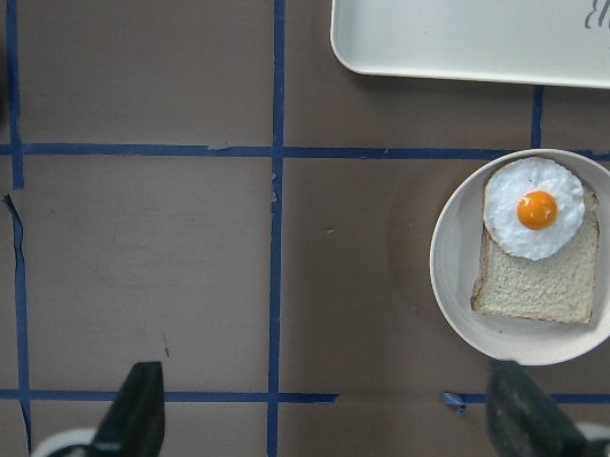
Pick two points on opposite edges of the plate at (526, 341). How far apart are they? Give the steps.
Physical size: about 20.0 cm
Opposite edges: (536, 150), (536, 364)
Size in the image = 364 - 150 = 214 px
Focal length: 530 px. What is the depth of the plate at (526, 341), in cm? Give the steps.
Distance = focal length * physical size / size in the image = 530 * 20.0 / 214 = 49.5 cm
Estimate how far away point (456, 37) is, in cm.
48.5
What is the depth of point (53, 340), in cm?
51.1
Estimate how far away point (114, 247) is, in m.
0.502
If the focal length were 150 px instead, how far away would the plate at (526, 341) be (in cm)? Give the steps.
Distance = focal length * physical size / size in the image = 150 * 20.0 / 214 = 14.0 cm
